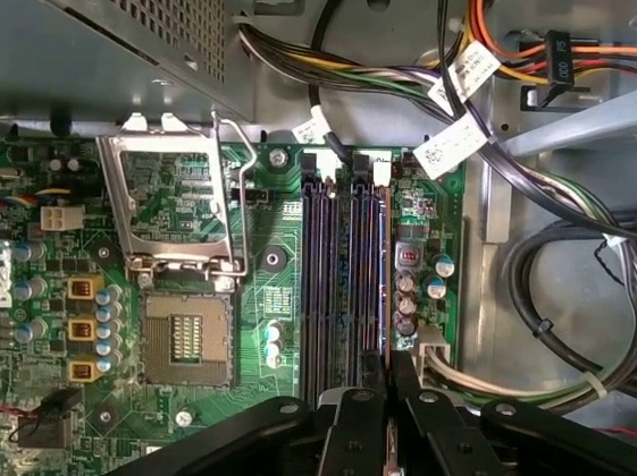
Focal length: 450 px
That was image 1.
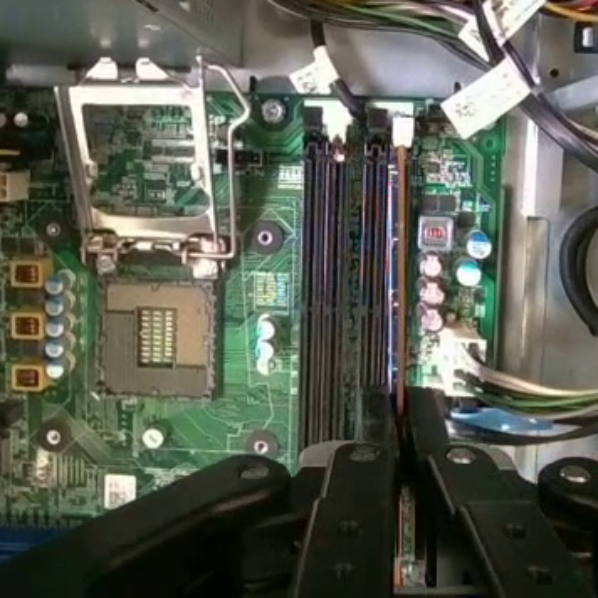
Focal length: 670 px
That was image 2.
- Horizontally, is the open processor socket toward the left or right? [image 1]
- left
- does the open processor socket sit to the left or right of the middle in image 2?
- left
